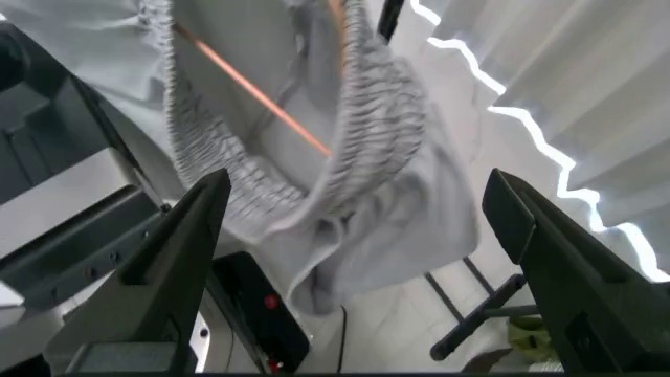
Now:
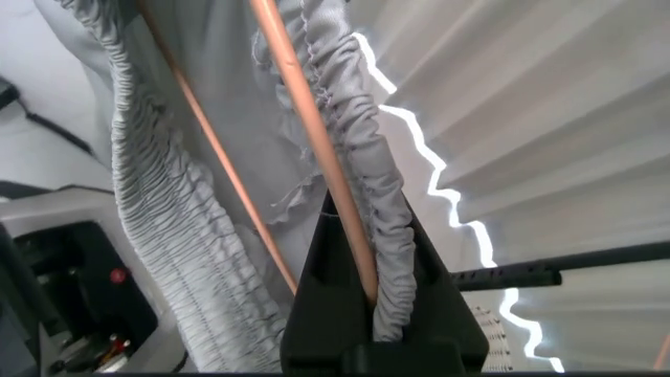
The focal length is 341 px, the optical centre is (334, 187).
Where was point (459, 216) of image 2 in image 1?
[602, 218]
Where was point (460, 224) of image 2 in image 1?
[605, 228]
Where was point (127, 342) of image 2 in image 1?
[280, 364]
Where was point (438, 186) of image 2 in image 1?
[569, 187]
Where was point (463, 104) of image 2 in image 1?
[593, 92]
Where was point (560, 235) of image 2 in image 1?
out of view
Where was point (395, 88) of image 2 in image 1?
[504, 88]
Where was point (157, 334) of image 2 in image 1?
[308, 357]
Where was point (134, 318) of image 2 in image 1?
[288, 341]
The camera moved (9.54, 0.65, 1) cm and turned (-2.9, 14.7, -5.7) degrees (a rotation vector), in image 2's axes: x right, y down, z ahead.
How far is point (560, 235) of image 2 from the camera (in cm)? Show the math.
Match in image 1: out of view, so can't triangulate
Depth by eye ≈ 114.5 cm
